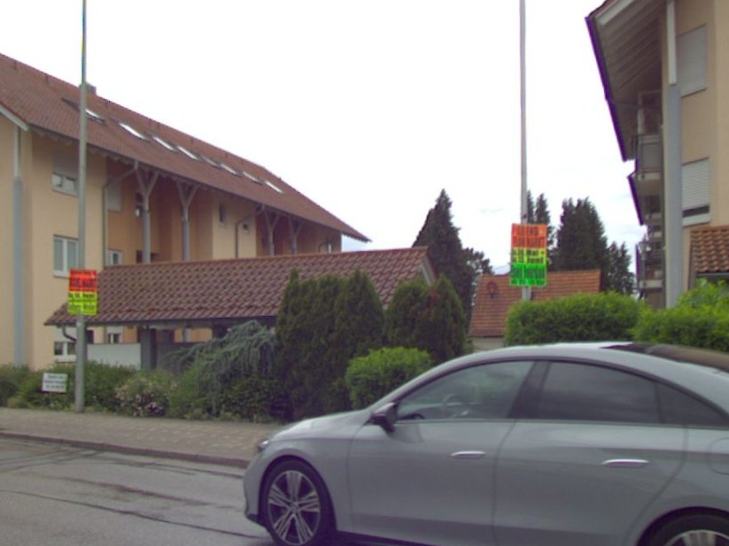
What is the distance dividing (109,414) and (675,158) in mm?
12726

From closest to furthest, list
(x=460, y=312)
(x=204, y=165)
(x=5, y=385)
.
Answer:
(x=460, y=312), (x=5, y=385), (x=204, y=165)

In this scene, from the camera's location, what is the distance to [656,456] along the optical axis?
4.30 meters

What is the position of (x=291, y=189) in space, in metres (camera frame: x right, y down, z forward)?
(-4.66, -5.01, 55.59)

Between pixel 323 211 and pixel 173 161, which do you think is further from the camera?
pixel 323 211

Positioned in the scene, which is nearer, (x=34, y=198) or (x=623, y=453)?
(x=623, y=453)

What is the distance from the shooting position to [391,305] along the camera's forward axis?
590 inches

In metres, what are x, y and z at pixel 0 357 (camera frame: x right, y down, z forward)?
(-11.74, 2.62, 27.56)

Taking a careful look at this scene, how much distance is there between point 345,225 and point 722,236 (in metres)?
40.7

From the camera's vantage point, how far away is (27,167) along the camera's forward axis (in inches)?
1090

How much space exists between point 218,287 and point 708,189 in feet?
35.4

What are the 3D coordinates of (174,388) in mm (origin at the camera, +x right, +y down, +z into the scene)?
(-3776, 2214, 17151)

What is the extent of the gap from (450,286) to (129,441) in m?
5.77

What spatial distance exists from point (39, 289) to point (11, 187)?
334cm

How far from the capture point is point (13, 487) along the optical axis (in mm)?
26968

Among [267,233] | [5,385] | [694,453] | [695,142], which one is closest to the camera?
[694,453]

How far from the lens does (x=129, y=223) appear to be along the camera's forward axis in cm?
3409

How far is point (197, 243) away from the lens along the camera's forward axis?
39089mm

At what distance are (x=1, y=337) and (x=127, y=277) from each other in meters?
8.41

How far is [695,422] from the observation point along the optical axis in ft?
14.2

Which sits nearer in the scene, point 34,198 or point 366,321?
point 366,321

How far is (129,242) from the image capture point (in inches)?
1338

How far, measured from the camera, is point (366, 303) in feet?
50.0
